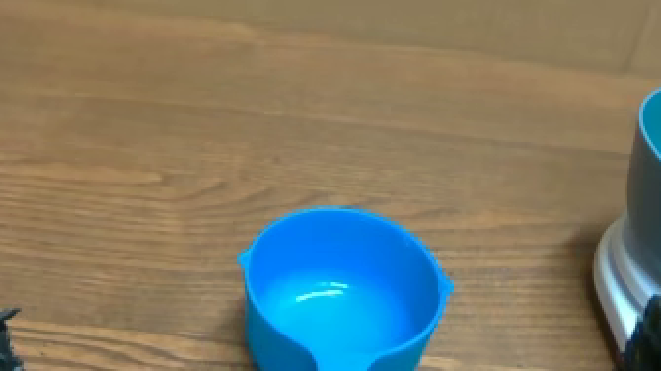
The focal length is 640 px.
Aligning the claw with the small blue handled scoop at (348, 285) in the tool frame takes 1.0 centimetres to the right and 14.4 centimetres down.
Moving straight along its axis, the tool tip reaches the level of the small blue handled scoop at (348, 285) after 18.2 centimetres.
